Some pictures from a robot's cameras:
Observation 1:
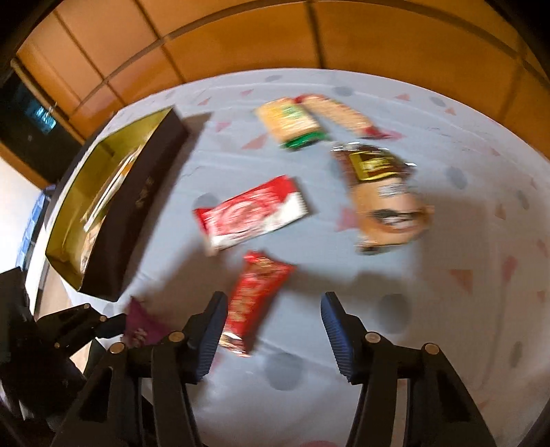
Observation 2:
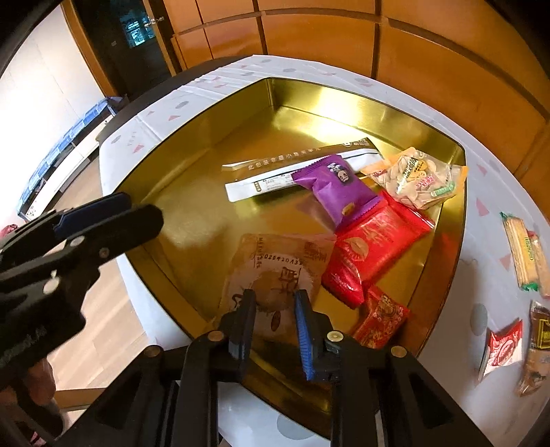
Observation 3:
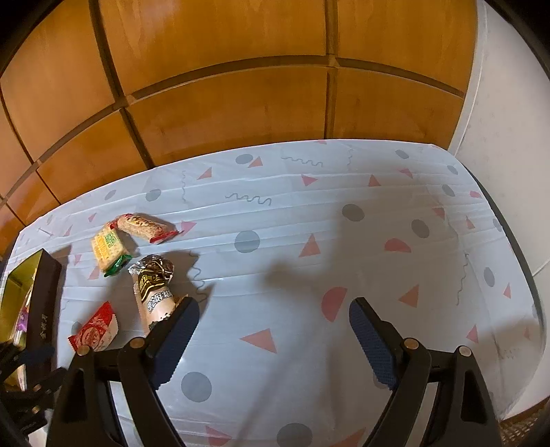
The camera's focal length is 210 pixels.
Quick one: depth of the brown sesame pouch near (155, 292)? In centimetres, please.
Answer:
18.2 centimeters
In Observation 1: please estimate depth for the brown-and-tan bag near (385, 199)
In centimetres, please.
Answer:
14.4 centimeters
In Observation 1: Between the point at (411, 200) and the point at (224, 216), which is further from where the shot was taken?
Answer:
The point at (224, 216)
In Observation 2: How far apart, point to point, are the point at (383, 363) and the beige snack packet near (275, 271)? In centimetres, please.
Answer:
8.8 centimeters
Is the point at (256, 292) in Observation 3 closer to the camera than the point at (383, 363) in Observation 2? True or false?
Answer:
False
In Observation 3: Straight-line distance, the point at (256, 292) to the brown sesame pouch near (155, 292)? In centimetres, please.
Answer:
10.4 centimeters
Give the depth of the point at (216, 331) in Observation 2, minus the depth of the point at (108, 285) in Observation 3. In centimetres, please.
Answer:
-14.0 centimeters
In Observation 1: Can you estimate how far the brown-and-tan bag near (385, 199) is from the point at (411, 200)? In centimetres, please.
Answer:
2.3 centimeters
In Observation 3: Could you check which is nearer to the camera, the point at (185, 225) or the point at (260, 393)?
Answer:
The point at (260, 393)
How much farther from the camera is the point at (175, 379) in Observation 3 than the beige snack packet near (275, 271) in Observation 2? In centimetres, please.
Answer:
2.2 centimeters
